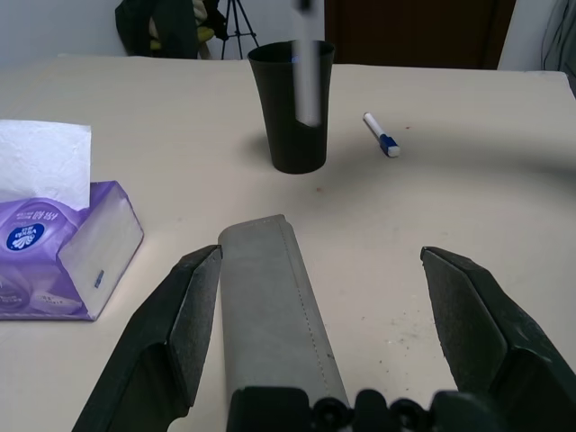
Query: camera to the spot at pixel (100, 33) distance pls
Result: 155.9cm
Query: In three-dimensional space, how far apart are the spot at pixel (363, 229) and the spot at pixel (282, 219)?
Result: 7.2cm
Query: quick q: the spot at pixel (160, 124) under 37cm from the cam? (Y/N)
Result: N
